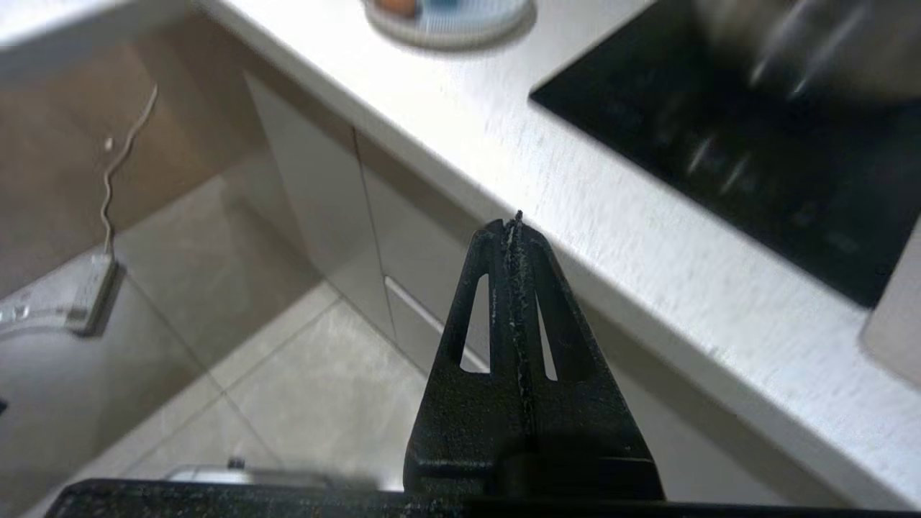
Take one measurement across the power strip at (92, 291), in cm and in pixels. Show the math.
Physical size ≈ 22.0 cm
Endpoints: (76, 333), (107, 254)
Size in pixels = sqrt((107 - 76)^2 + (333 - 254)^2) = 85 px
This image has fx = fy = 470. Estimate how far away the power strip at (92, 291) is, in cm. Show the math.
Depth = focal length * physical size / size in pixels = 470 * 22.0 / 85 = 121.6 cm
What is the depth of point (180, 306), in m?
1.193
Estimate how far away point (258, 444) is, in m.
1.029
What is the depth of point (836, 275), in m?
0.329
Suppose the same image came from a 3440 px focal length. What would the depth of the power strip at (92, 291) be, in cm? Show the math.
Depth = focal length * physical size / size in pixels = 3440 * 22.0 / 85 = 890.4 cm
